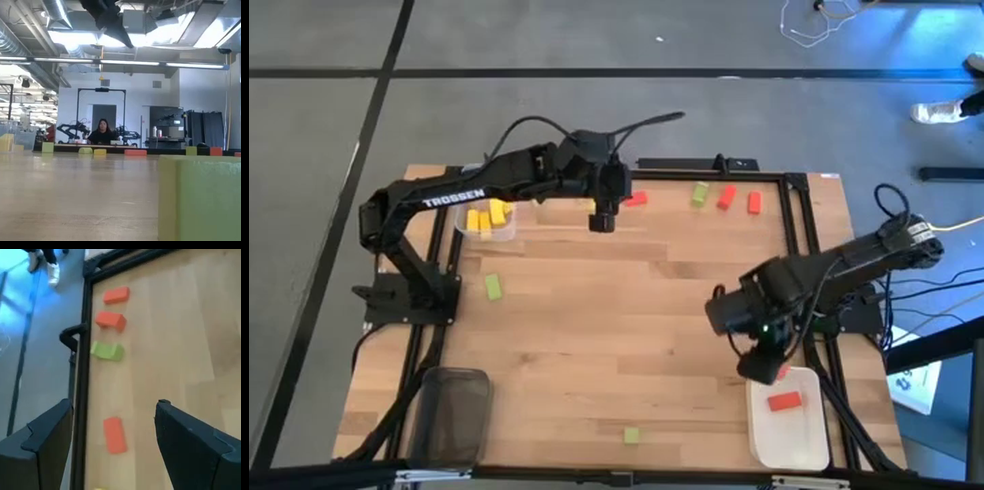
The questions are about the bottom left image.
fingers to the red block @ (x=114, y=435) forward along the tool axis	231 millimeters
